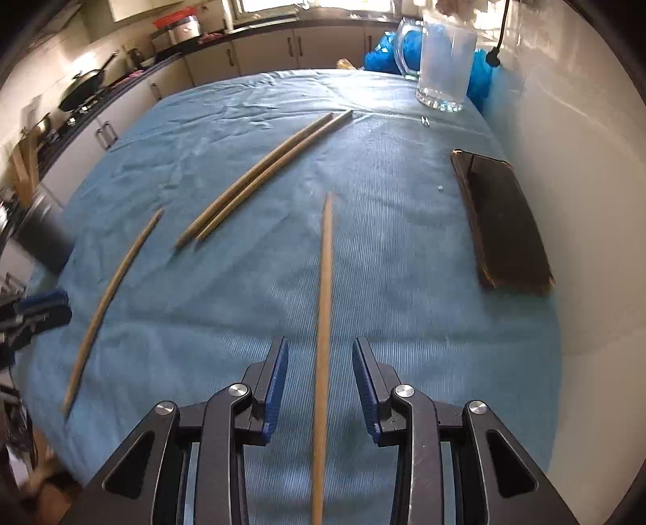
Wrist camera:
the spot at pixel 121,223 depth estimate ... 213 millimeters
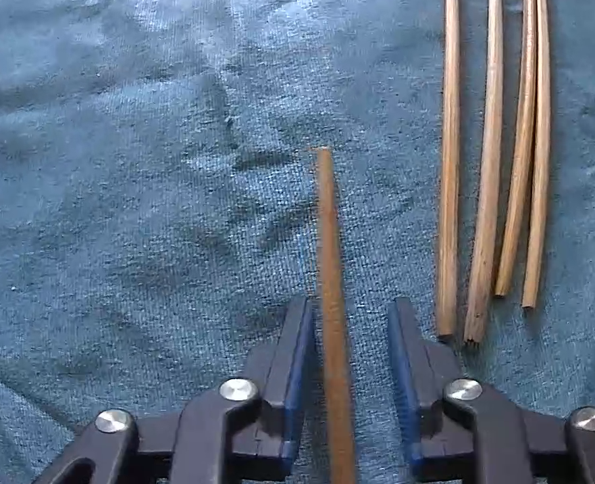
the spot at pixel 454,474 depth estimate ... 66 millimeters
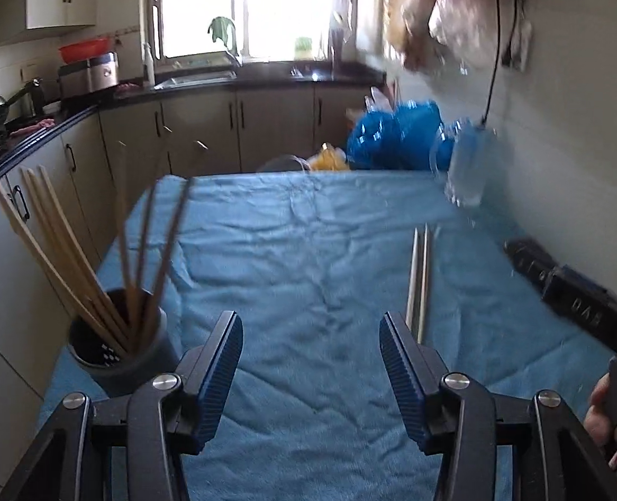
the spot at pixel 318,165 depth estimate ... 961 millimeters
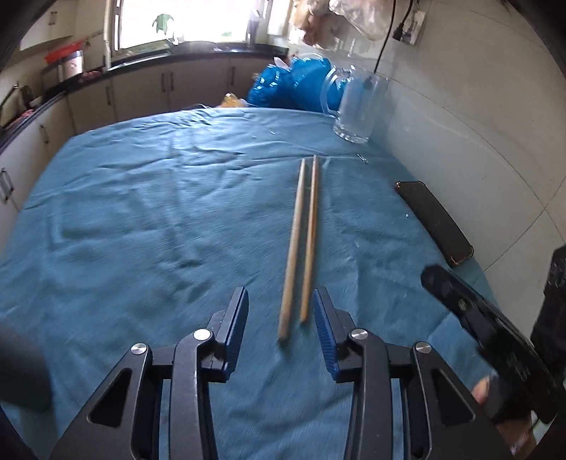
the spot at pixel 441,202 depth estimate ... 402 millimeters
